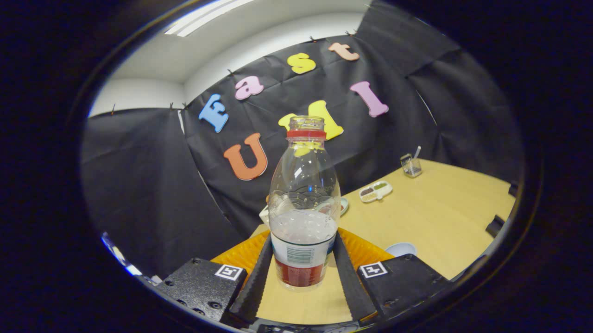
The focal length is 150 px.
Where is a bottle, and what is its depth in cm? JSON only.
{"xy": [303, 205], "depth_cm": 10.0}
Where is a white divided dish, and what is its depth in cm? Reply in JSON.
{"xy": [381, 188], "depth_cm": 67.0}
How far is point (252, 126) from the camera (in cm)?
95.8
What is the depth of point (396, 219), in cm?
39.2
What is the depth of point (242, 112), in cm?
95.7
